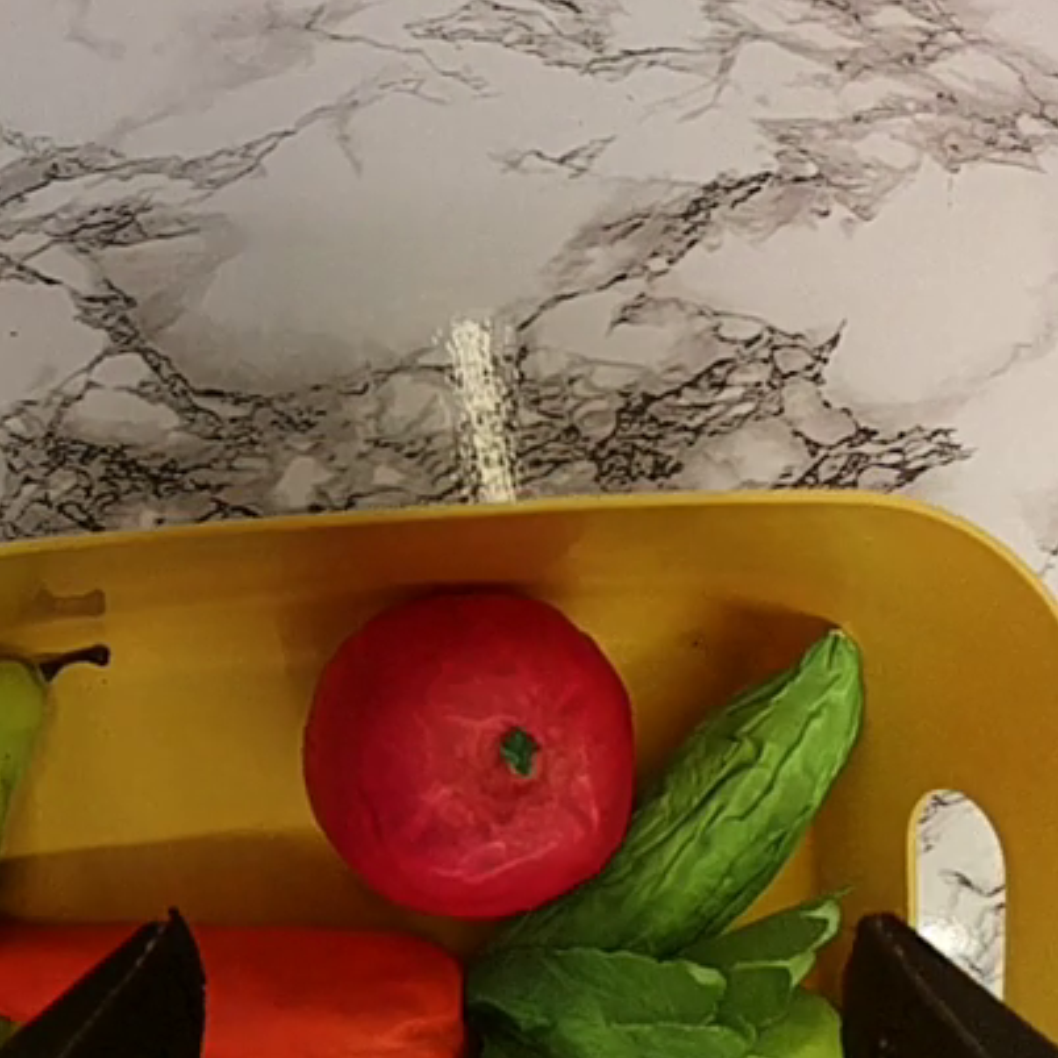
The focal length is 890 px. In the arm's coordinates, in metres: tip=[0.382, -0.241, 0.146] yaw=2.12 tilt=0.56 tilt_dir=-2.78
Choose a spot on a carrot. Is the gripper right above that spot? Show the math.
Carrot: pixel (317, 1009)
Spot straight below the gripper: (478, 839)
Error right in the image ≈ -0.035 m
Error up in the image ≈ -0.046 m
Image right, in the arm's axes = (cos(yaw), sin(yaw)) = (cos(2.12), sin(2.12)) = (-0.522, 0.853)
Image up, in the arm's axes = (-sin(yaw), cos(yaw)) = (-0.853, -0.522)
Move = error right * image right + error up * image up = -0.035 * (-0.522, 0.853) + (-0.046) * (-0.853, -0.522) = (0.058, -0.006) m
New position = tip + move = (0.382, -0.241) + (0.058, -0.006) = (0.440, -0.247) m
Length of the move = sqrt(0.058^2 + (-0.006)^2) = 0.058 m
Lined up (within 0.02 m)? 0.058 >= 0.02, so no
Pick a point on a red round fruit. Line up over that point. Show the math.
Red round fruit: pixel (469, 756)
Spot straight below the gripper: (478, 839)
Error right in the image ≈ -0.001 m
Error up in the image ≈ 0.016 m
Image right, in the arm's axes = (cos(yaw), sin(yaw)) = (cos(2.12), sin(2.12)) = (-0.522, 0.853)
Image up, in the arm's axes = (-sin(yaw), cos(yaw)) = (-0.853, -0.522)
Move = error right * image right + error up * image up = -0.001 * (-0.522, 0.853) + 0.016 * (-0.853, -0.522) = (-0.013, -0.009) m
New position = tip + move = (0.382, -0.241) + (-0.013, -0.009) = (0.369, -0.250) m
Length of the move = sqrt((-0.013)^2 + (-0.009)^2) = 0.016 m
Already lined up (within 0.02 m)? 0.016 < 0.02, so yes
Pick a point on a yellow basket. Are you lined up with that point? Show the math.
Yellow basket: pixel (164, 798)
Spot straight below the gripper: (478, 839)
Error right in the image ≈ -0.079 m
Error up in the image ≈ -0.007 m (as if seen from straight overhead; perspective puts the point's pixel above the landing spot)
Image right, in the arm's axes = (cos(yaw), sin(yaw)) = (cos(2.12), sin(2.12)) = (-0.522, 0.853)
Image up, in the arm's axes = (-sin(yaw), cos(yaw)) = (-0.853, -0.522)
Move = error right * image right + error up * image up = -0.079 * (-0.522, 0.853) + (-0.007) * (-0.853, -0.522) = (0.047, -0.064) m
New position = tip + move = (0.382, -0.241) + (0.047, -0.064) = (0.429, -0.305) m
Length of the move = sqrt(0.047^2 + (-0.064)^2) = 0.079 m
Lined up (within 0.02 m)? 0.079 >= 0.02, so no
